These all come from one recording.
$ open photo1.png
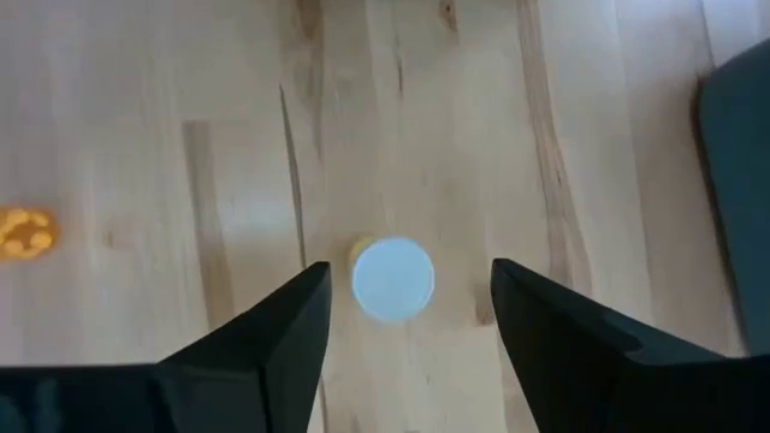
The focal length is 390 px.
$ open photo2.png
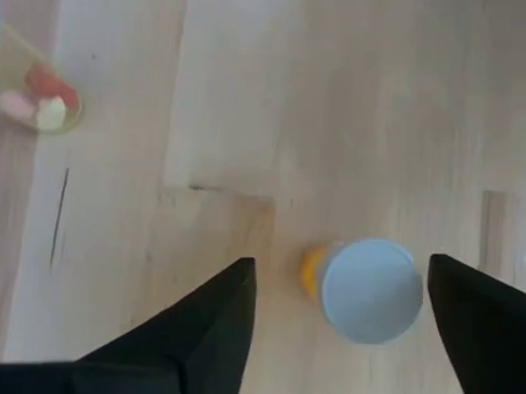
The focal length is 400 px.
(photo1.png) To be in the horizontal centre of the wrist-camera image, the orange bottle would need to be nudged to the right.
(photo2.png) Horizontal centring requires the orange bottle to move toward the left.
